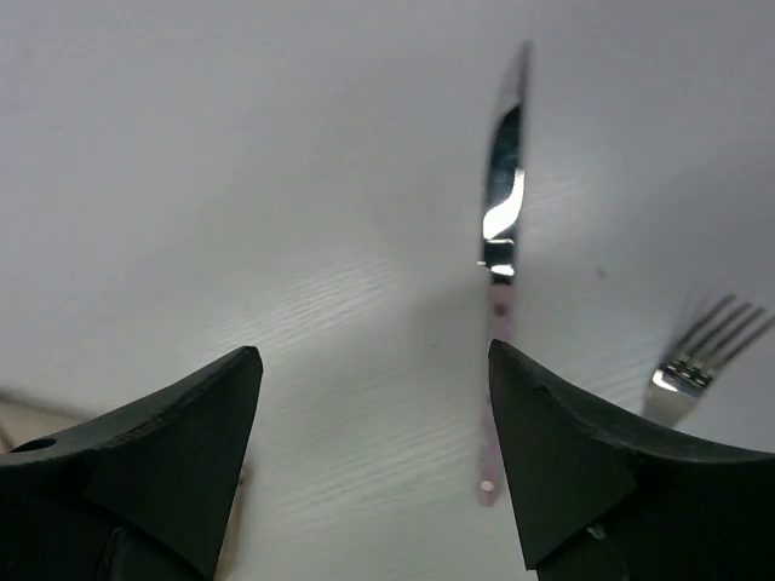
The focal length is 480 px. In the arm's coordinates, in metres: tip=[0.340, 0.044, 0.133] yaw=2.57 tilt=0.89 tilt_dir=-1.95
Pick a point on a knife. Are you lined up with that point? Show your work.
Knife: pixel (504, 187)
Going straight down, the gripper lands at: (428, 327)
Offset right in the picture ≈ 0.041 m
Offset up in the picture ≈ 0.071 m
Picture right, in the arm's axes = (cos(yaw), sin(yaw)) = (cos(2.57), sin(2.57)) = (-0.841, 0.541)
Picture up, in the arm's axes = (-sin(yaw), cos(yaw)) = (-0.541, -0.841)
Move = offset right · picture right + offset up · picture up = 0.041 · (-0.841, 0.541) + 0.071 · (-0.541, -0.841) = (-0.073, -0.038) m
Goal = tip + move = (0.340, 0.044) + (-0.073, -0.038) = (0.267, 0.006) m
Length of the move = √((-0.073)² + (-0.038)²) = 0.082 m
Lined up (within 0.02 m)? 0.082 ≥ 0.02, so no
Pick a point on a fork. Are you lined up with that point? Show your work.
Fork: pixel (728, 329)
Going straight down, the gripper lands at: (428, 327)
Offset right in the picture ≈ 0.145 m
Offset up in the picture ≈ -0.001 m
Picture right, in the arm's axes = (cos(yaw), sin(yaw)) = (cos(2.57), sin(2.57)) = (-0.841, 0.541)
Picture up, in the arm's axes = (-sin(yaw), cos(yaw)) = (-0.541, -0.841)
Move = offset right · picture right + offset up · picture up = 0.145 · (-0.841, 0.541) + (-0.001) · (-0.541, -0.841) = (-0.121, 0.079) m
Goal = tip + move = (0.340, 0.044) + (-0.121, 0.079) = (0.219, 0.123) m
Length of the move = √((-0.121)² + 0.079²) = 0.145 m
Lined up (within 0.02 m)? 0.145 ≥ 0.02, so no
